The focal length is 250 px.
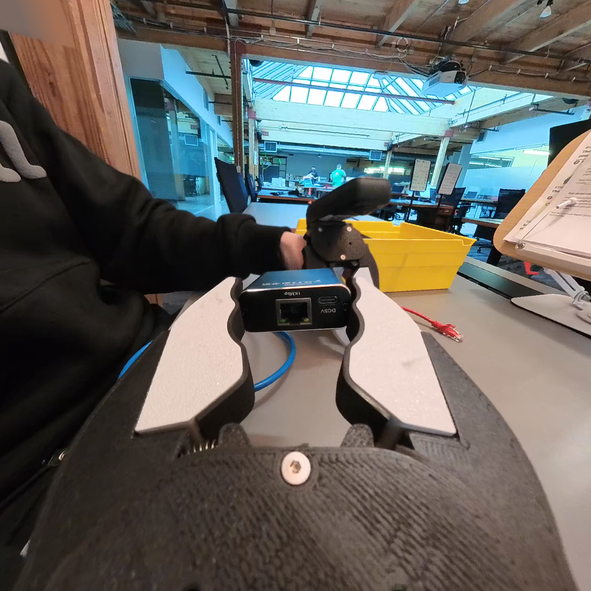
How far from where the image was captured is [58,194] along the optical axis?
0.295m

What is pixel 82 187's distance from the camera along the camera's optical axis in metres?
0.305

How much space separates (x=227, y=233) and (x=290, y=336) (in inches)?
6.84

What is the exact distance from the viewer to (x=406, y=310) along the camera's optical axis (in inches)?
15.37

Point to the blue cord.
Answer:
(287, 366)

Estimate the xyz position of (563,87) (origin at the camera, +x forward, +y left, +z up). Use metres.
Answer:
(4.811, -5.199, 4.035)

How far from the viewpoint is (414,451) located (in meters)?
0.057

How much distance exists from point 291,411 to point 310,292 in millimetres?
139

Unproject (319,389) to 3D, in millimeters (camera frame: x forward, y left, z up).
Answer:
(234, -23, -88)

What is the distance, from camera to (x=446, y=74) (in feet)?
13.657

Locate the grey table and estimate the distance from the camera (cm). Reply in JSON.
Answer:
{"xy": [495, 367], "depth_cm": 28.0}

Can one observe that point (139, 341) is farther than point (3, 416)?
Yes

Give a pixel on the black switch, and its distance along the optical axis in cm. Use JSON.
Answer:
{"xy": [292, 302], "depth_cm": 11.3}

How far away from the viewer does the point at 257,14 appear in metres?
3.522

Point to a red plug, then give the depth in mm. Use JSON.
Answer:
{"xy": [446, 331], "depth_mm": 335}

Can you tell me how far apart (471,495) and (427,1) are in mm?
5965

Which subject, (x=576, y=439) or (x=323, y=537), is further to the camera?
(x=576, y=439)

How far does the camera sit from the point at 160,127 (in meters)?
4.808

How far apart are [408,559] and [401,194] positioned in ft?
16.509

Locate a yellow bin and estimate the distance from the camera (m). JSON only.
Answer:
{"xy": [416, 252], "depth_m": 0.430}

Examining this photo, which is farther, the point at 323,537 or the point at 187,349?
the point at 187,349

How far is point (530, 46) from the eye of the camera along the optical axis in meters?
4.128

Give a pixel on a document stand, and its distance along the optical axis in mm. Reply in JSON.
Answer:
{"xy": [550, 217], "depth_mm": 396}
